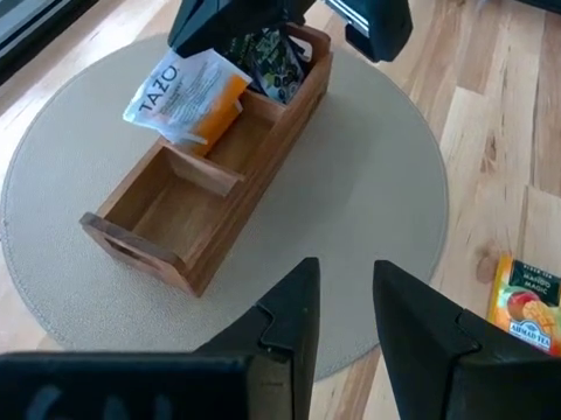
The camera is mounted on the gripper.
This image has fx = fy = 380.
[request] Would a person carrying the white-and-orange packet @ 186,96 over to the dark packet @ 271,61 have to move it toward the right or the left side of the photo?
[reply] right
[request] Which direction should the gripper move sideways to give the tray @ 206,175 a wide berth?
[reply] right
[request] Toward the dark packet @ 271,61 in the image: is the tray @ 206,175 moved up or down?
[reply] up
[request] The white-and-orange packet @ 186,96 won't move. To reach it, does the tray @ 206,175 go up or down in the image?
[reply] up
